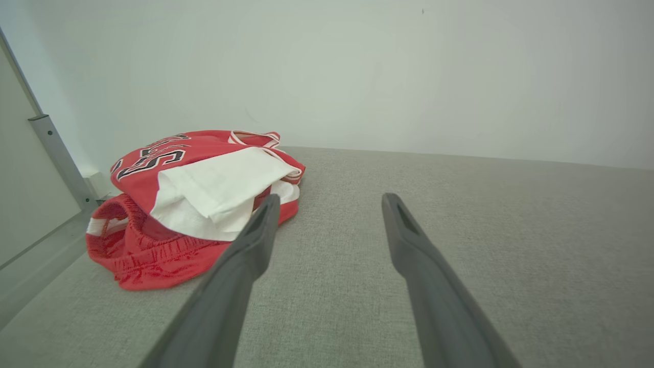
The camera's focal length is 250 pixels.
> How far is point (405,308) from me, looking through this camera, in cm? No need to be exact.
20 cm.
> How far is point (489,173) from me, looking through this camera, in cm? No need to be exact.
41 cm.
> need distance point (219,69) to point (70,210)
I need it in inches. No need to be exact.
25 in.
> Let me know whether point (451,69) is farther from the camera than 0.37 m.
Yes.
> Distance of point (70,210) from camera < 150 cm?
Yes.
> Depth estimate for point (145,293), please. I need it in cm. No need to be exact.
22 cm.
